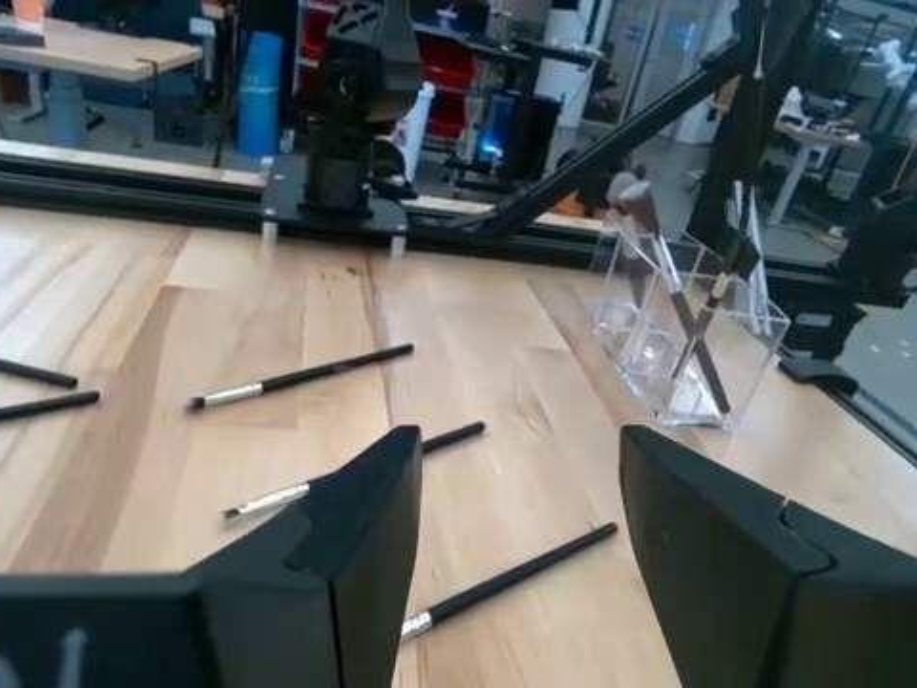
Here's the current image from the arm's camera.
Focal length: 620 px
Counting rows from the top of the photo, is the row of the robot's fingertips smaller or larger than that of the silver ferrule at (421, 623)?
smaller
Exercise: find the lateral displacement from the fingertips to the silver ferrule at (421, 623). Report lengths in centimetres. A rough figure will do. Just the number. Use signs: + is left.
3
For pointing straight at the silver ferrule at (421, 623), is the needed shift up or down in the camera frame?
down
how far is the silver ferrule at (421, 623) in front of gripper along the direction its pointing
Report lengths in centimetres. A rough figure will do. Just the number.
7
